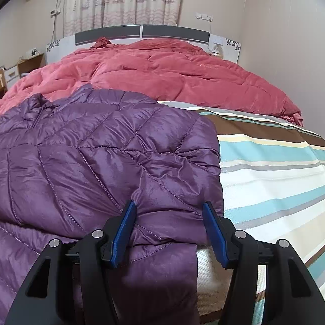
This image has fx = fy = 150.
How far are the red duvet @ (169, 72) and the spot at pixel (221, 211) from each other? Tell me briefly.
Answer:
They're about 23.4 inches apart.
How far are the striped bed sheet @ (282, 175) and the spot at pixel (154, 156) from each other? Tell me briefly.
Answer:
They're about 7.6 inches apart.
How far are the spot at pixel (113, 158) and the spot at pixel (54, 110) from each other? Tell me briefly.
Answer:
They're about 7.9 inches apart.
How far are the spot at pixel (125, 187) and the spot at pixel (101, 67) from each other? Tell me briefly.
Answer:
They're about 26.1 inches apart.
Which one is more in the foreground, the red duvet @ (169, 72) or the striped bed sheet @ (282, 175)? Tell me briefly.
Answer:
Closer: the striped bed sheet
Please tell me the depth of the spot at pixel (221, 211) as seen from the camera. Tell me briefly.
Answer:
4.7 inches.
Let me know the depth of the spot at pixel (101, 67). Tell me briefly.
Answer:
21.7 inches, roughly.
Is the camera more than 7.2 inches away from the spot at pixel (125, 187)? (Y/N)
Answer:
N
